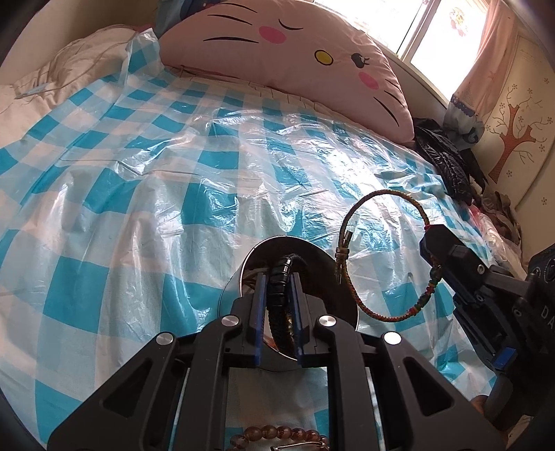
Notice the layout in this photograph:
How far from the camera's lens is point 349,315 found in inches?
6.02

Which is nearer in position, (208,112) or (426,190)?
(208,112)

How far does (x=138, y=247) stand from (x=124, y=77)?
430 millimetres

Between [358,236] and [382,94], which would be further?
[382,94]

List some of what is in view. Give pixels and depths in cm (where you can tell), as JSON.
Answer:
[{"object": "black beaded bracelet", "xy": [282, 273]}, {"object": "pink cat-face pillow", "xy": [294, 52], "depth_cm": 54.8}, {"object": "round metal tin", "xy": [329, 278], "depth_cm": 17.6}, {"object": "blue-and-white checked plastic sheet", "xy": [138, 208], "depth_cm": 17.0}, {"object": "curtain", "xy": [479, 69]}, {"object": "brown bead bracelet", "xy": [274, 433]}]

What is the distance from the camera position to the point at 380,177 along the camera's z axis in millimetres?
507

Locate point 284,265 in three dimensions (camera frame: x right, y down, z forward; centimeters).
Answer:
(0.5, 2.5, 13.0)

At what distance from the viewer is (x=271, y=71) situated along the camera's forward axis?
596 mm

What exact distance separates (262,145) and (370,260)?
10.73 inches

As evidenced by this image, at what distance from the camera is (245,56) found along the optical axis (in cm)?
53.6

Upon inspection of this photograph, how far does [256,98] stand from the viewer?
58.0cm

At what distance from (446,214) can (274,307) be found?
68.2 cm

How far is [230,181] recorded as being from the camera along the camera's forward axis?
0.249m

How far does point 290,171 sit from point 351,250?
0.519ft

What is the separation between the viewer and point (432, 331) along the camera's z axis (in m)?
0.198

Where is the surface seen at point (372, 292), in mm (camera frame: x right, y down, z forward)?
(107, 74, 214)

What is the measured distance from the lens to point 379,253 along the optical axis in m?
0.254

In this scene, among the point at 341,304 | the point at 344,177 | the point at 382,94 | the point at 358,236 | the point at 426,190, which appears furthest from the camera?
the point at 382,94
